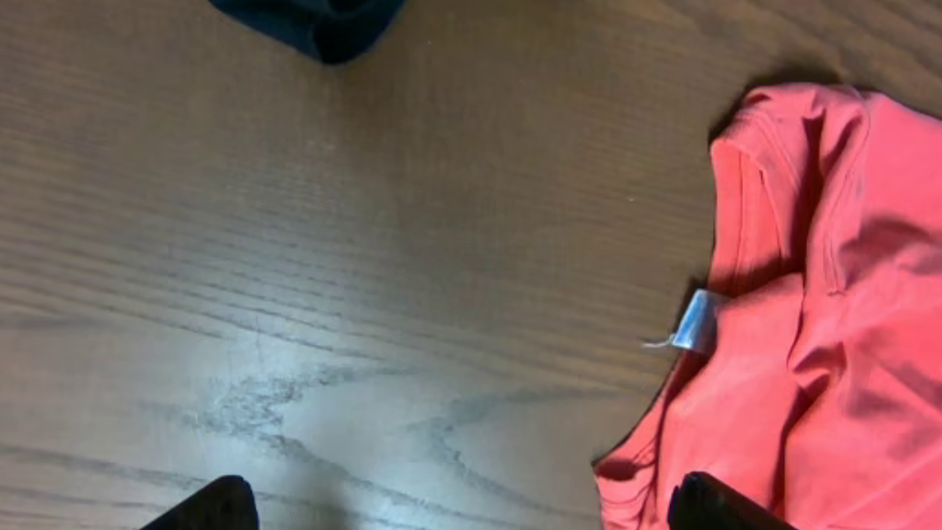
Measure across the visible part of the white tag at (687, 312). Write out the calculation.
Real span ≈ 3.0 cm
Edges: (678, 347), (693, 292)
Span in the image = √((693 − 678)² + (347 − 292)²) = 57 px
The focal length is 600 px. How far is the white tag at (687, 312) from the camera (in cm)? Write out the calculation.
Distance = focal length × real span / span in the image = 600 × 3.0 / 57 = 31.6 cm
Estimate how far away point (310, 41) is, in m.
0.224
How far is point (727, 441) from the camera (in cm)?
31.0
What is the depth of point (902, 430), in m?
0.319
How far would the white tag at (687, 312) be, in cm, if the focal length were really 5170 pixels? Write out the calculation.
Distance = focal length × real span / span in the image = 5170 × 3.0 / 57 = 272.1 cm
